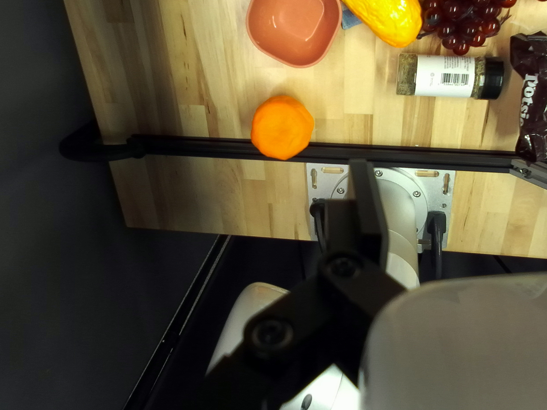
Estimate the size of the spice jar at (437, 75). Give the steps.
Physical size ≈ 10.6 cm
Endpoints: (397, 73), (503, 79)
Size in pixels = sqrt((503 - 397)^2 + (79 - 73)^2) = 106 px
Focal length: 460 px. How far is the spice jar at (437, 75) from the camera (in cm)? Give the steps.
Depth = focal length * physical size / size in pixels = 460 * 10.6 / 106 = 46.0 cm
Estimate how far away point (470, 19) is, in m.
0.453
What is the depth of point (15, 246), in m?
0.535
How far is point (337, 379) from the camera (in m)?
0.342
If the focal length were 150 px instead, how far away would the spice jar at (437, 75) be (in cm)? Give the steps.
Depth = focal length * physical size / size in pixels = 150 * 10.6 / 106 = 15.0 cm
